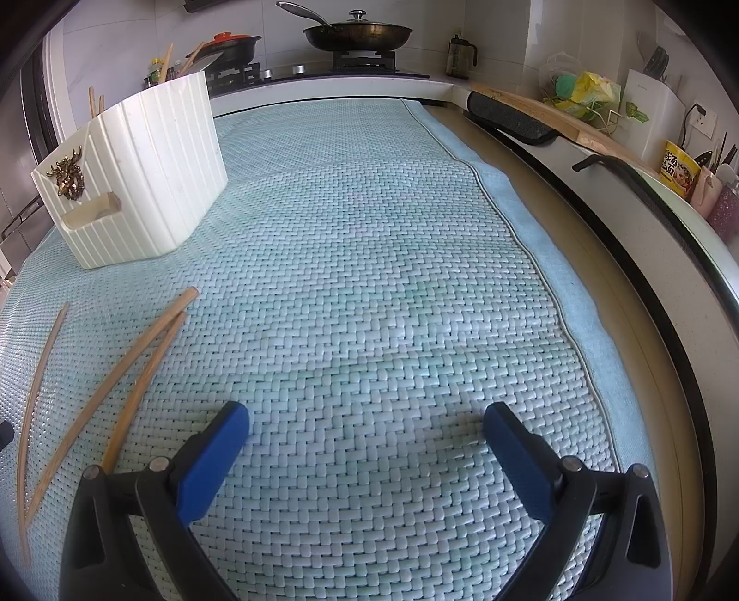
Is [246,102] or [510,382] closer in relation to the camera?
[510,382]

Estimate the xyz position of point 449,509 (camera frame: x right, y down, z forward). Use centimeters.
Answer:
(3.3, 7.3, 8.9)

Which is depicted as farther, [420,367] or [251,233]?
[251,233]

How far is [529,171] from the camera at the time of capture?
286 mm

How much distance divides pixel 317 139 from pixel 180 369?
1.072ft

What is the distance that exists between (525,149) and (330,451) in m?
0.41

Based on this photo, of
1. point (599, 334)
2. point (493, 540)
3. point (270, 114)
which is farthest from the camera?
point (270, 114)

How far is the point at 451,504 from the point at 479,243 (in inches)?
6.50

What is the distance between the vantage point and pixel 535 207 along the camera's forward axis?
22.4cm

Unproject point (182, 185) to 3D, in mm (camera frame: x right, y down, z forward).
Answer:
(-137, -102, 164)

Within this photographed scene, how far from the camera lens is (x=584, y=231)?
210 mm

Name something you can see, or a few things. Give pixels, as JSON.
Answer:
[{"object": "chopsticks", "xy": [110, 381]}, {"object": "bare wooden strip", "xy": [619, 323]}, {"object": "holder", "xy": [134, 180]}, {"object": "pan", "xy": [358, 34]}]

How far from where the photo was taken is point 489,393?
0.12 m

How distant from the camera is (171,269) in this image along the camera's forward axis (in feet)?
0.54

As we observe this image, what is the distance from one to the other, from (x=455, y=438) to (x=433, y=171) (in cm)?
23.3

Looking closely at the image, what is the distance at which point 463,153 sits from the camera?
0.957 ft

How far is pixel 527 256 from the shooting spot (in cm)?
17.7

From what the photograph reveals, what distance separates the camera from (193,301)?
14.9cm
